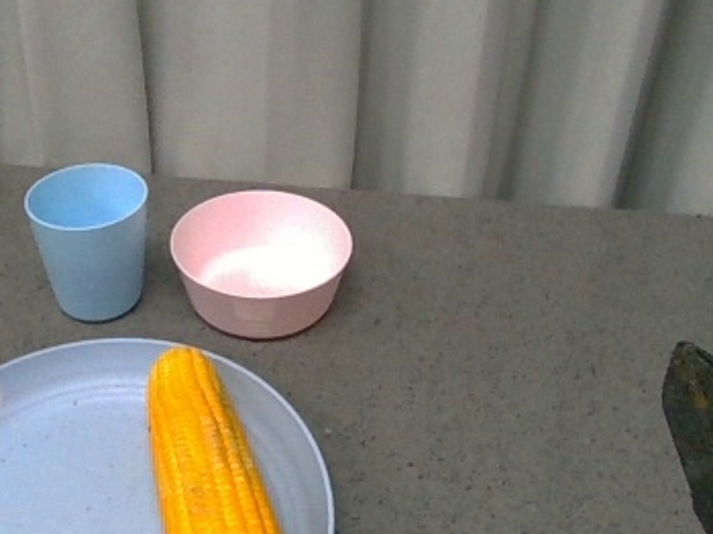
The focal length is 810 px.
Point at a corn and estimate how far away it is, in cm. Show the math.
Position in the image: (216, 500)
Edges: (161, 510), (261, 481)
Span in pixels = sqrt((261 - 161)**2 + (510 - 481)**2) = 104 px
Physical span ~ 4.7 cm
Distance from the camera = focal length * physical span / span in pixels = 810 * 4.7 / 104 = 36.6 cm
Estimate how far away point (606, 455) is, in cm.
43.9
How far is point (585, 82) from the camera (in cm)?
62.7
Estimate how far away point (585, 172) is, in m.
0.661
